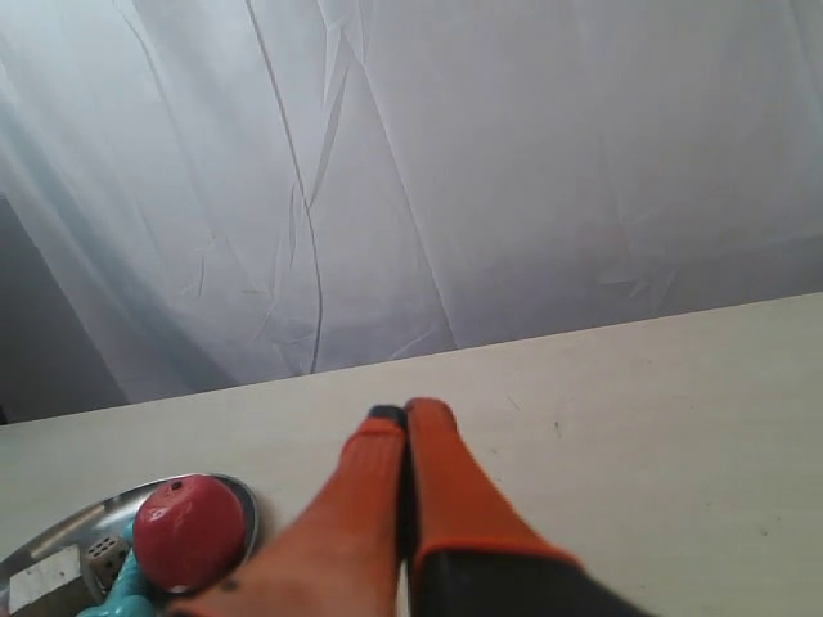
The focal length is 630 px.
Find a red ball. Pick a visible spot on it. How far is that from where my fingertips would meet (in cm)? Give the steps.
Where the fingertips would meet: pixel (406, 450), depth ≈ 12.0 cm
Red ball: pixel (189, 527), depth ≈ 46.3 cm
Ahead = object depth − fingertip depth = 46.3 − 12.0 = 34.3 cm
Right of the fingertips ≈ -15.9 cm
Down from the fingertips ≈ 14.6 cm
Total distance = √(ahead² + right² + down²) = √(34.3² + (-15.9)² + 14.6²) = 40.5 cm
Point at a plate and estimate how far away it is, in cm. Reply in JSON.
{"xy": [109, 514], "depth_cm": 60.3}
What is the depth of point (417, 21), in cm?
72.9
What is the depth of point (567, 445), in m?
0.511
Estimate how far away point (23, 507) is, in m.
0.701
